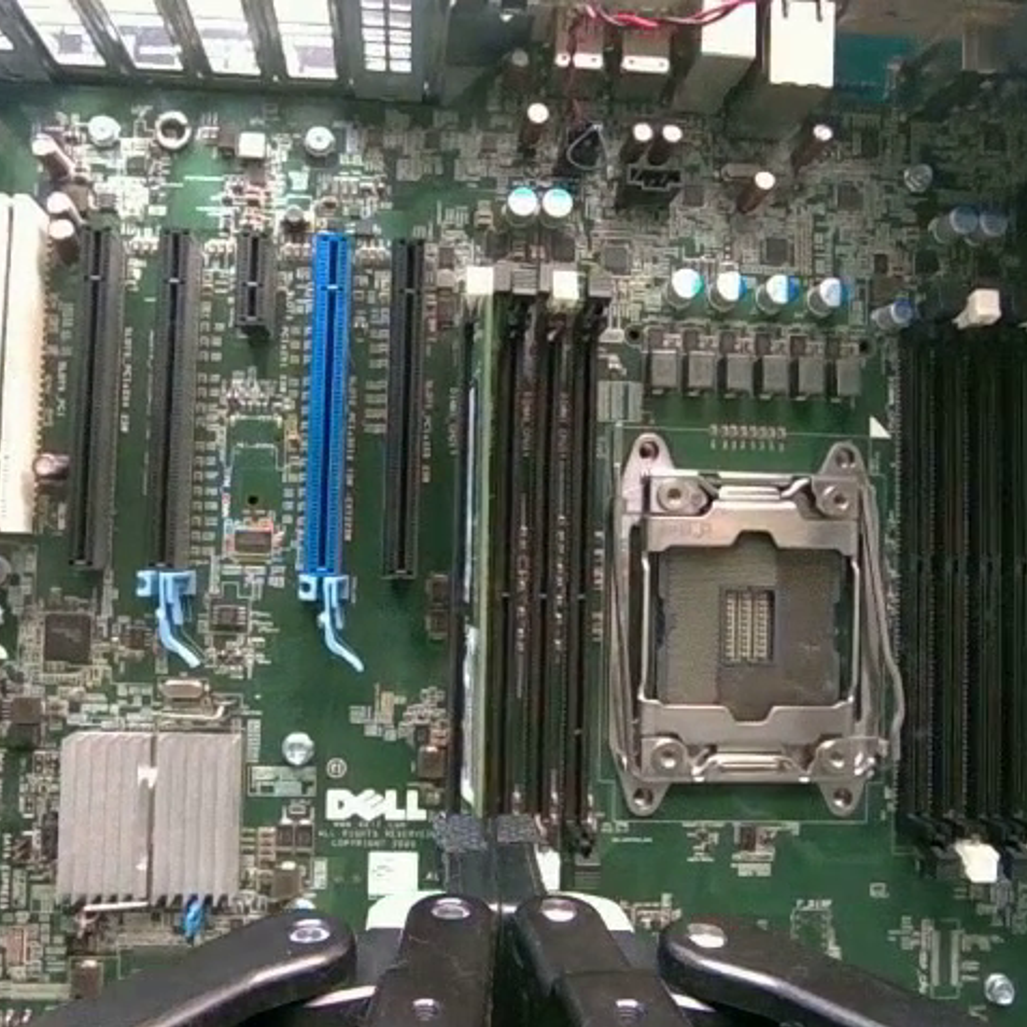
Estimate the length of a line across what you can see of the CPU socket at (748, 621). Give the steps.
Physical size ~ 8.3 cm
Edge pixels: (748, 474), (748, 782)
Apparent size = 782 - 474 = 308 px
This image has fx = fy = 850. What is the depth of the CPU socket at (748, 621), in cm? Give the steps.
Depth = focal length * physical size / apparent size = 850 * 8.3 / 308 = 22.9 cm
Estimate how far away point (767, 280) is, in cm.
23.8
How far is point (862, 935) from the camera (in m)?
0.23
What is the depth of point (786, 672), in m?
0.23
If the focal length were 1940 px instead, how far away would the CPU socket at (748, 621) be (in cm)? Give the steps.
Depth = focal length * physical size / apparent size = 1940 * 8.3 / 308 = 52.3 cm
